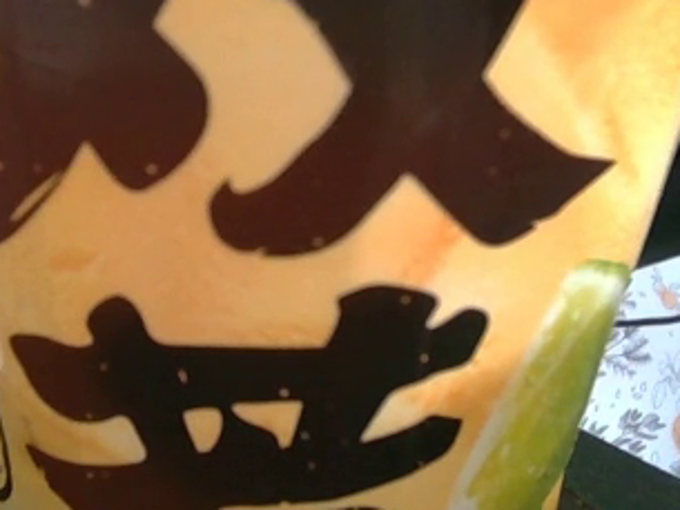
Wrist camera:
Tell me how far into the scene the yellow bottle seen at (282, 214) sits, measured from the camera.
2.3 inches
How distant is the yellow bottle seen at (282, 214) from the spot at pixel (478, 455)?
1.2 inches
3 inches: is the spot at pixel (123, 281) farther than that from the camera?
no
